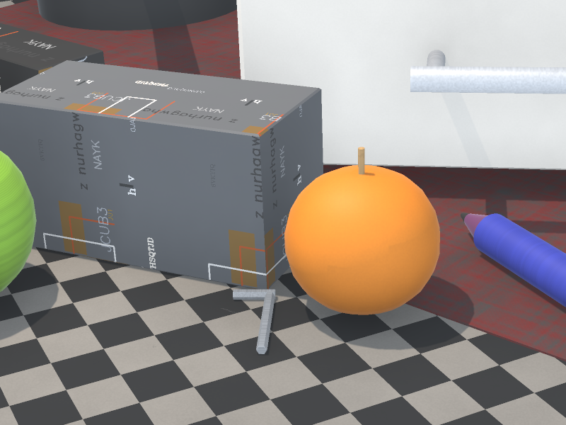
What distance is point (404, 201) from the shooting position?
416 mm

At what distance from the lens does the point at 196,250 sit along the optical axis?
466 millimetres

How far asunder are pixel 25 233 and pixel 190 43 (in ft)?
1.223

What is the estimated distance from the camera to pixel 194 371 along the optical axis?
40.9 cm

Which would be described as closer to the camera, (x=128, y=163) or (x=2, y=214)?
(x=2, y=214)

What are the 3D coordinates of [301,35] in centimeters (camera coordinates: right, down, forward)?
(0.8, -8.0, 51.3)

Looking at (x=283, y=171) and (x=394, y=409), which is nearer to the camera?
(x=394, y=409)

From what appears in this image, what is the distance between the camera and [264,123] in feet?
1.451

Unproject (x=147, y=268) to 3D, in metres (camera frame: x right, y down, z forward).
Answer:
(-0.058, 0.024, 0.482)

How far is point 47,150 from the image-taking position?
0.479 meters

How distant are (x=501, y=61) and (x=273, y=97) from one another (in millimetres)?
108

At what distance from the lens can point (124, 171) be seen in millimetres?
466

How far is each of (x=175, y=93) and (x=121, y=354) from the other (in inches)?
4.68

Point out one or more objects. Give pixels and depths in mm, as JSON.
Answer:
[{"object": "box", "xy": [164, 166], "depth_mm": 456}]

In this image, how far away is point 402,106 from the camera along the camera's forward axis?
1.706 feet

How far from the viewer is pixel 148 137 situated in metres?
0.454

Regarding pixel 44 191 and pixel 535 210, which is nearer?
pixel 44 191

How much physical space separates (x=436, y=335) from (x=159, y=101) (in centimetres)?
15.0
